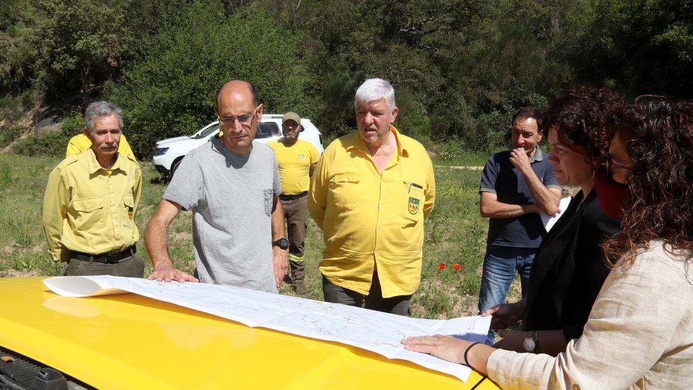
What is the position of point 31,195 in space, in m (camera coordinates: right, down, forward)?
(-7.46, 0.01, 13.57)

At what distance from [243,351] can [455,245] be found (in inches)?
301

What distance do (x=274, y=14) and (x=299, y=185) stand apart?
119ft

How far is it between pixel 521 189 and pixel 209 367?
322cm

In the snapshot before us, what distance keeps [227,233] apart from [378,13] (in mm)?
35720

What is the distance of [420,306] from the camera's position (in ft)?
20.4

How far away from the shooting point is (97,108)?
4.13 metres

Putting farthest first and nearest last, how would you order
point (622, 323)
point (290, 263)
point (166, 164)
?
1. point (166, 164)
2. point (290, 263)
3. point (622, 323)

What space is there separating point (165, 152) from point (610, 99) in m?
15.8

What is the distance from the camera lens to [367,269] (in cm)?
359

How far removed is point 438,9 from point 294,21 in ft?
36.6

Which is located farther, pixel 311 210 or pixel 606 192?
pixel 311 210

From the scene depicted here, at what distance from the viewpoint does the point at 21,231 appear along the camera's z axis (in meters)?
9.84

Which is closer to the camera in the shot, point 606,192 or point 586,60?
point 606,192

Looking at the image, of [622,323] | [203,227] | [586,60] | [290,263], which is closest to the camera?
[622,323]

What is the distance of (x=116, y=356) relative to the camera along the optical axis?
5.18 ft

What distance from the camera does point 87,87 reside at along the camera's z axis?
40039 millimetres

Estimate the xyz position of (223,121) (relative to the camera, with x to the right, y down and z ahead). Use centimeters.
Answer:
(-70, -41, 324)

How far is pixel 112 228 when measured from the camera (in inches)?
162

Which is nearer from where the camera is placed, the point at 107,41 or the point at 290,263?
the point at 290,263

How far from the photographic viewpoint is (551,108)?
8.43 feet

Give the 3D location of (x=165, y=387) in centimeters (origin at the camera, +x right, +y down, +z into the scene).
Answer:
(-45, 47, 141)

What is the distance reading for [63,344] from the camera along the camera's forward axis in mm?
1654
